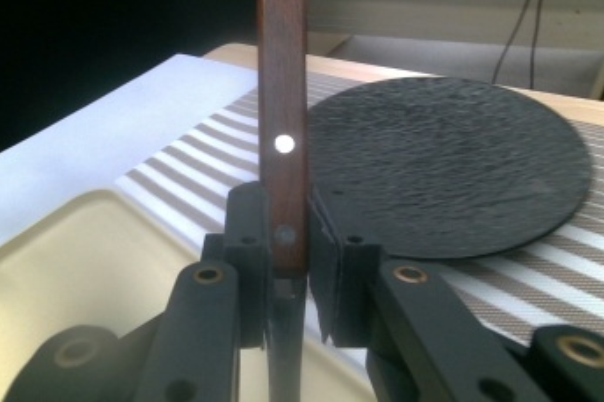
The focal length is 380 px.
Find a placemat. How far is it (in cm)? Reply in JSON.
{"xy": [550, 283], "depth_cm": 20.4}
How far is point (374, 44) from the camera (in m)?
1.455
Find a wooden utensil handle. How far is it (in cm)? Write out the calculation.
Pixel: (283, 107)
Endpoints: (260, 130), (304, 129)
Span in the image = sqrt((304 - 260)^2 + (130 - 129)^2) = 44 px
Actual span: about 1.0 cm
Distance = focal length * actual span / span in the image = 380 * 1.0 / 44 = 8.6 cm
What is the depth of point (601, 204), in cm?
23.4
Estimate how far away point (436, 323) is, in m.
0.056
